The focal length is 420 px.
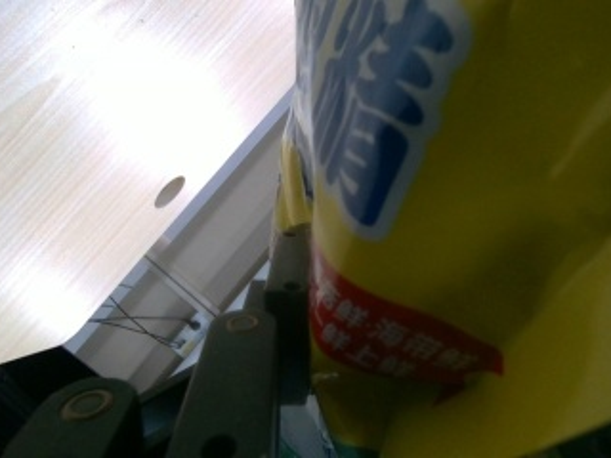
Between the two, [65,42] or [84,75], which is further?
[84,75]

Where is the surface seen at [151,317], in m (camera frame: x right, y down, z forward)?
(-0.778, 0.452, 2.130)

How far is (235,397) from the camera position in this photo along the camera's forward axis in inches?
2.40

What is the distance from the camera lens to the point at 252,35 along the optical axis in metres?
0.421

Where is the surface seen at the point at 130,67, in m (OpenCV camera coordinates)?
(-0.129, -0.119, 0.309)

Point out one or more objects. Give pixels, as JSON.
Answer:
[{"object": "yellow bag", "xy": [526, 191]}]

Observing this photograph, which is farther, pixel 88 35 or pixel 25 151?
pixel 25 151

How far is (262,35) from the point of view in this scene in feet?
1.428

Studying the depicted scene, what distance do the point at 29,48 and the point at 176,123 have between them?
0.664 ft

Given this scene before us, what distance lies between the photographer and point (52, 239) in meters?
0.408

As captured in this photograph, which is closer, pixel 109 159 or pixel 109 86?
pixel 109 86

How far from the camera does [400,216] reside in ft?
0.183

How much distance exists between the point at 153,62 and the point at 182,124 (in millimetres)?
121

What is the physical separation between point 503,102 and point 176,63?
356 mm

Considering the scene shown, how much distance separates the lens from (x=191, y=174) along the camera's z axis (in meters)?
0.579

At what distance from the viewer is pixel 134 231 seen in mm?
569

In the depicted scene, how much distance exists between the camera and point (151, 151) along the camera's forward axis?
1.424 feet

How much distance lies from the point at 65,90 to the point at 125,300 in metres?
1.947
